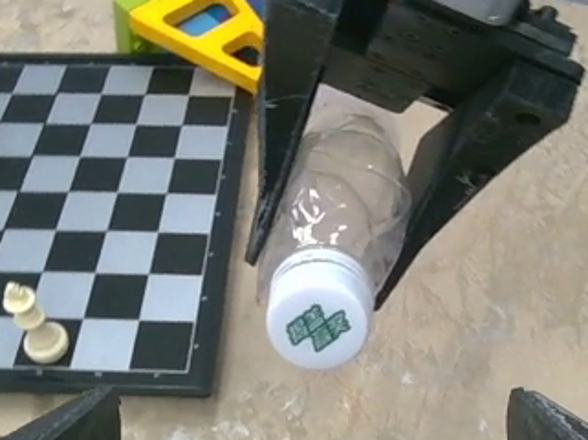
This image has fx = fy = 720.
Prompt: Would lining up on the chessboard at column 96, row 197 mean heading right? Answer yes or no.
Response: no

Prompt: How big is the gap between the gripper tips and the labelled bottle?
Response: approx. 8.4cm

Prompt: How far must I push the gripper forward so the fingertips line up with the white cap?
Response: approx. 4.7cm

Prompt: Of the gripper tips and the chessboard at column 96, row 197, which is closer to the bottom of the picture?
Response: the gripper tips

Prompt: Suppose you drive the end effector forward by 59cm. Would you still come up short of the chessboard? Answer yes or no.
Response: no

